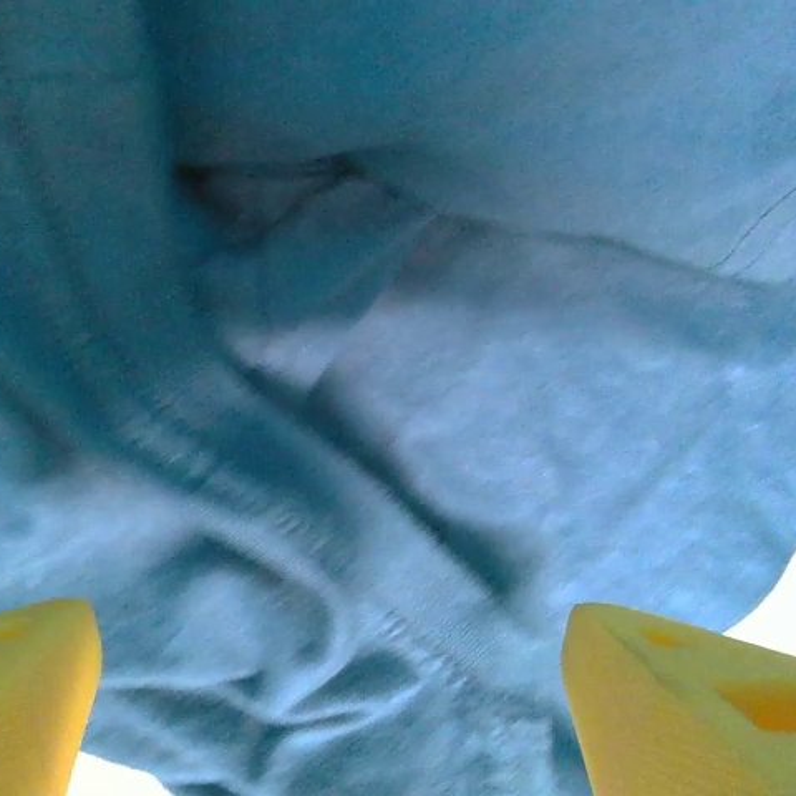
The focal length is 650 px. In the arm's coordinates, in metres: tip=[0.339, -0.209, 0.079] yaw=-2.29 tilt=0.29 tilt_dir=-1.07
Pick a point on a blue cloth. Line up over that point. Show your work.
Blue cloth: pixel (322, 339)
Spot straight below the gripper: (307, 504)
Gap right in the picture ~ 0.005 m
Gap up in the picture ~ 0.036 m
Picture right, in the arm's axes = (cos(yaw), sin(yaw)) = (cos(-2.29), sin(-2.29)) = (-0.659, -0.752)
Picture up, in the arm's axes = (-sin(yaw), cos(yaw)) = (0.752, -0.659)
Move = gap right * picture right + gap up * picture up = 0.005 * (-0.659, -0.752) + 0.036 * (0.752, -0.659) = (0.024, -0.027) m
Target = tip + move = (0.339, -0.209) + (0.024, -0.027) = (0.363, -0.236) m
Length of the move = sqrt(0.024**2 + (-0.027)**2) = 0.036 m
Lined up already (within 0.02 m)? 0.036 >= 0.02, so no
